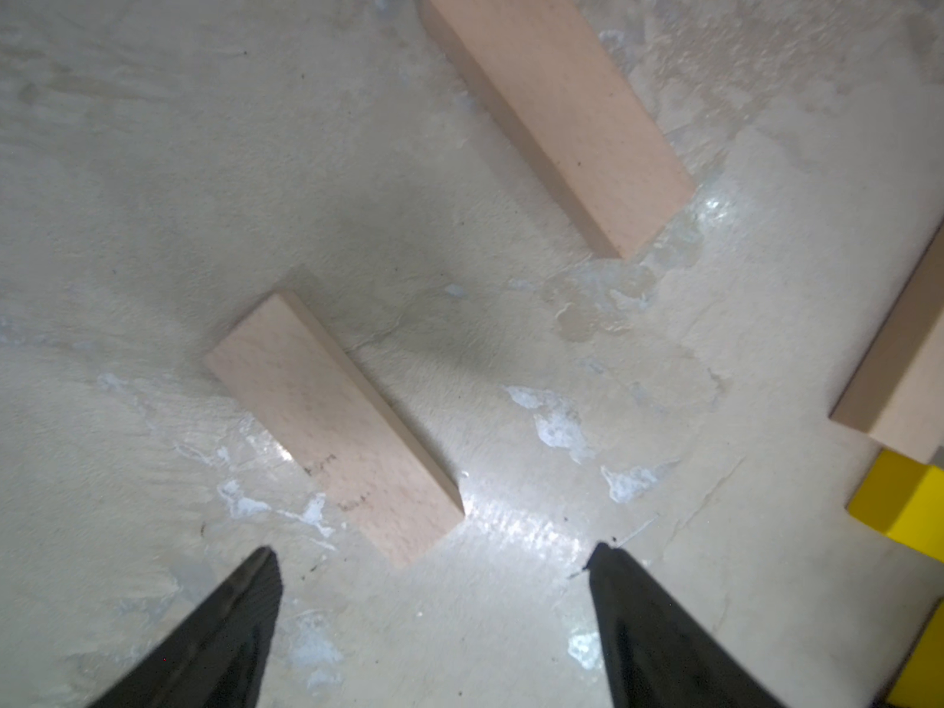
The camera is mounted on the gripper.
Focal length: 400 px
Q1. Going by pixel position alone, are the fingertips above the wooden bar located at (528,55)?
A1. No.

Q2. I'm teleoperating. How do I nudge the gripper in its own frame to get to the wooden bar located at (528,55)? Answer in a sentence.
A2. The hand-frame displacement from the fingertips to the wooden bar located at (528,55) is 0.8 inches to the right, 4.1 inches up and 2.6 inches forward.

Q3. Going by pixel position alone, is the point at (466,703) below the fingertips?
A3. Yes.

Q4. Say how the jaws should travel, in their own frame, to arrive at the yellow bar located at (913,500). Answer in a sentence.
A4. The gripper should go 6.7 inches to the right, 1.0 inches down and 1.7 inches forward.

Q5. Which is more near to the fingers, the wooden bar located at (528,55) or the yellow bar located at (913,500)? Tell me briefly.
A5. Looks like the wooden bar.

